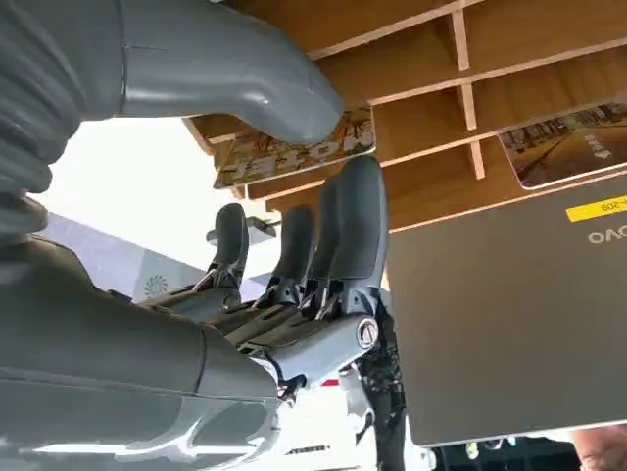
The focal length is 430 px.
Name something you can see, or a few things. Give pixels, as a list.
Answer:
- card [289,151]

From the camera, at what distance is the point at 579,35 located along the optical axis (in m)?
0.137

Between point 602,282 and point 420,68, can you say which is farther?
point 602,282

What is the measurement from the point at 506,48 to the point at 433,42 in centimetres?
2.6

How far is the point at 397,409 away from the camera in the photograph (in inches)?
76.54

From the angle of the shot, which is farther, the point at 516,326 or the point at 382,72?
the point at 516,326

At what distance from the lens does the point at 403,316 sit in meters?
0.316

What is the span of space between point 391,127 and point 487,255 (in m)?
0.180

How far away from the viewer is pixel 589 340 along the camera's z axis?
0.257 m

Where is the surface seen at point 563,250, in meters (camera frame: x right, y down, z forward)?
(0.180, 0.011, 0.294)

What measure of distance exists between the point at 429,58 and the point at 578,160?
6.2cm

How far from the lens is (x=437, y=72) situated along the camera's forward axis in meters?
0.148

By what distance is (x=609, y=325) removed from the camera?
25.7cm

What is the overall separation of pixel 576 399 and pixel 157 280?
1400mm

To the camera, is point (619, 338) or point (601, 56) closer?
point (601, 56)

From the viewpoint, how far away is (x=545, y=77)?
0.161 m

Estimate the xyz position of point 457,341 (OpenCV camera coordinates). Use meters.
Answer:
(0.100, 0.074, 0.290)

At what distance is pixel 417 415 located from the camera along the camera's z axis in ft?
0.895
